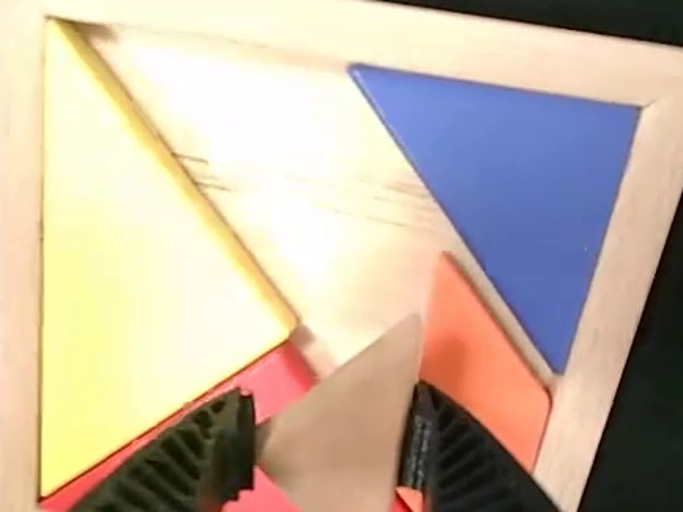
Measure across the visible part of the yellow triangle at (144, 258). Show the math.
Physical span ~ 4.3 cm
Edge pixels: (43, 258), (252, 260)
Apparent span = sqrt((252 - 43)**2 + (260 - 258)**2) = 209 px
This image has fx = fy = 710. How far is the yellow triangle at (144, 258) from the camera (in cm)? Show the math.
Depth = focal length * physical span / apparent span = 710 * 4.3 / 209 = 14.6 cm
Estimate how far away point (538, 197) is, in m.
0.13
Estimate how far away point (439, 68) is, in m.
0.12
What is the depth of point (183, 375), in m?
0.15
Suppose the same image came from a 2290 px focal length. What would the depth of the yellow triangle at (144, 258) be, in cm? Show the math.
Depth = focal length * physical span / apparent span = 2290 * 4.3 / 209 = 47.1 cm
